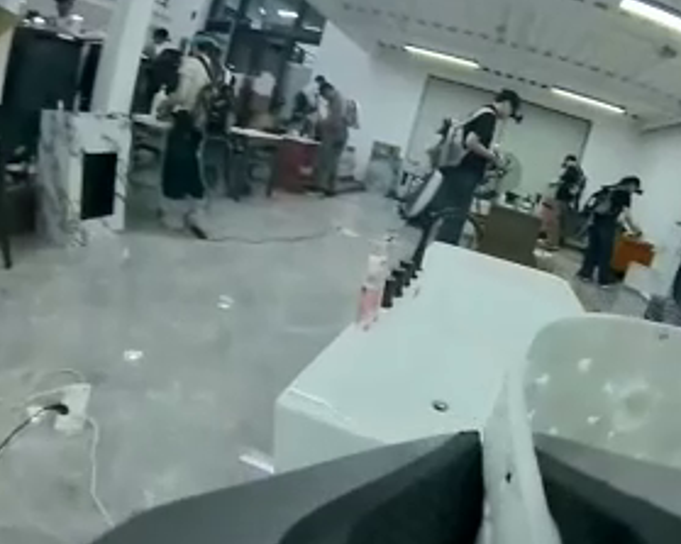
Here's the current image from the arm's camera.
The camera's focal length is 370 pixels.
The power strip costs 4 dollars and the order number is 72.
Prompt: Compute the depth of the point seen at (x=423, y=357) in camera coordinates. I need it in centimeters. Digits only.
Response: 85

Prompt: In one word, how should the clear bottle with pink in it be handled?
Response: Gently

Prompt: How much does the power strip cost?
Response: 4 dollars

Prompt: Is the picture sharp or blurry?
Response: The picture is blurry and low in detail.

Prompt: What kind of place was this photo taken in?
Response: A large indoor workspace

